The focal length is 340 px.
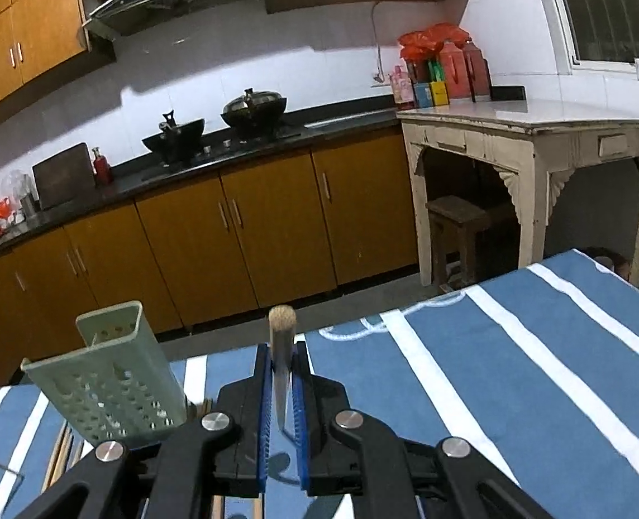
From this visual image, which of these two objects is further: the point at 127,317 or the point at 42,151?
the point at 42,151

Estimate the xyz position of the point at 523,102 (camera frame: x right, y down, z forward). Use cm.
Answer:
(88.4, -65.9, 116.8)

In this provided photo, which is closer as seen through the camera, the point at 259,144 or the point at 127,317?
the point at 127,317

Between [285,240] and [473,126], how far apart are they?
0.92 meters

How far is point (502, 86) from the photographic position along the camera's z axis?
154.3 cm

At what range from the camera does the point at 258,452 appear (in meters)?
0.07

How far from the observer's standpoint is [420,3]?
1.66m

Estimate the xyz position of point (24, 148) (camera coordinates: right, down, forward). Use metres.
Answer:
(-1.822, -0.724, 1.485)

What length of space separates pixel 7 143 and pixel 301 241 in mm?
2018

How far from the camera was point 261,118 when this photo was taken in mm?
1469

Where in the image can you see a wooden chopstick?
[281,331]

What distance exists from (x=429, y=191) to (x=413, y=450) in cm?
149.4

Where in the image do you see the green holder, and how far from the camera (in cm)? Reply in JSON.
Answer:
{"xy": [114, 379], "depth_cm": 25.3}

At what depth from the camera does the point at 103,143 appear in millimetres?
1624

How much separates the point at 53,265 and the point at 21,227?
44.2cm

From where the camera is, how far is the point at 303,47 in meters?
1.67

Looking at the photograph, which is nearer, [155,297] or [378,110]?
[155,297]

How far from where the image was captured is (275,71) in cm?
169.8

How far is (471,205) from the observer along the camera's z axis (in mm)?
1200

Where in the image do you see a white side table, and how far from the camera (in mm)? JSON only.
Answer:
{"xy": [533, 139], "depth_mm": 634}
